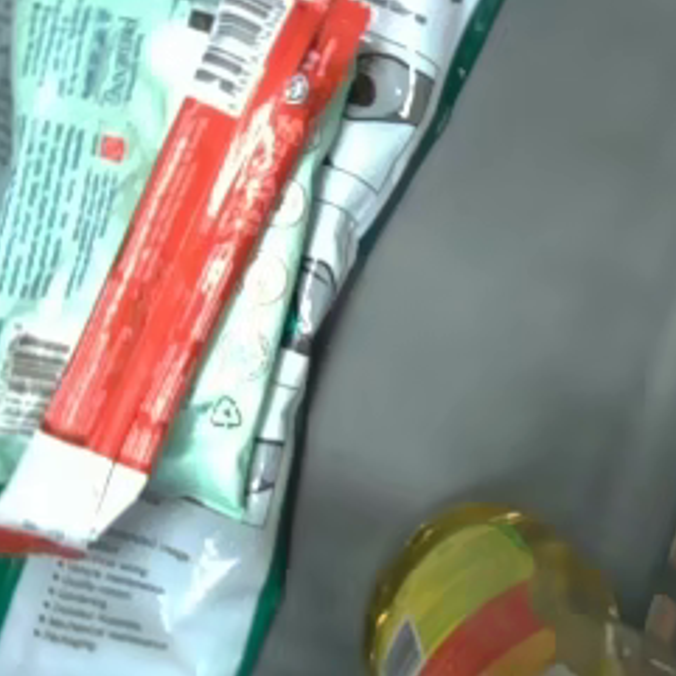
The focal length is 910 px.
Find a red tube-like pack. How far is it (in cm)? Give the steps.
Pixel: (287, 29)
Edge pixels: (120, 248), (228, 296)
Apparent size = √((228 − 120)² + (296 − 248)²) = 118 px
True size ≈ 2.6 cm
Distance = focal length × true size ÷ apparent size = 910 × 2.6 ÷ 118 = 20.1 cm
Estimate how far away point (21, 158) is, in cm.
20.0
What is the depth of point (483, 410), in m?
0.261
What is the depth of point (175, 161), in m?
0.207
